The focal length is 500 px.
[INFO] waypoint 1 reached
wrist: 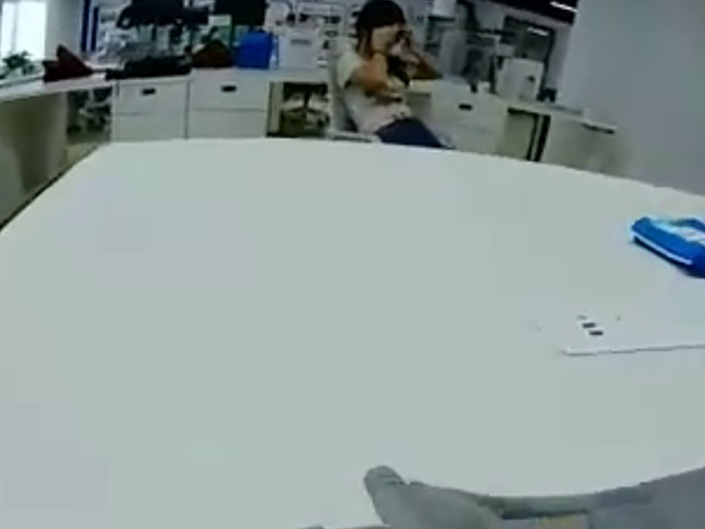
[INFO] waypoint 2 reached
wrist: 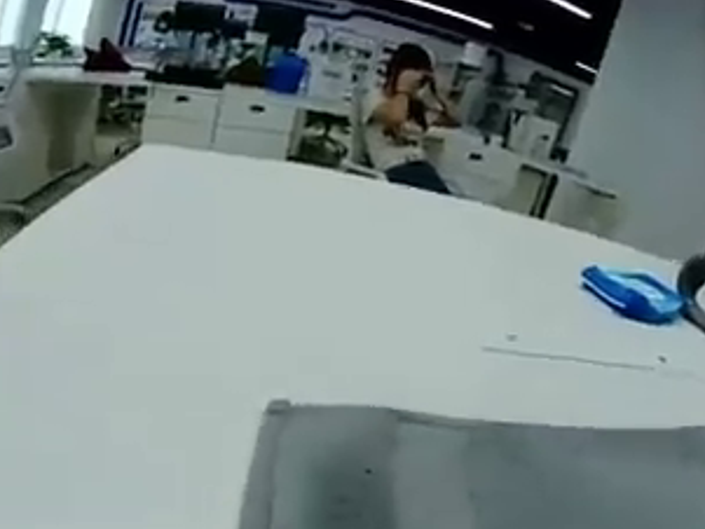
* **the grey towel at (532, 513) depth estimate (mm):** 229
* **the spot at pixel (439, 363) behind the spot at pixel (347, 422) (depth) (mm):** 90
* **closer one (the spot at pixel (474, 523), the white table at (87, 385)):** spot at pixel (474, 523)
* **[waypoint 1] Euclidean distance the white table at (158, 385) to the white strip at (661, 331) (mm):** 350
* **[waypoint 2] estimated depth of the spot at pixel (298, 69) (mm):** 3192
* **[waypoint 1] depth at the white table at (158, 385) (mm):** 234
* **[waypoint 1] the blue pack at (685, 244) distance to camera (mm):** 468
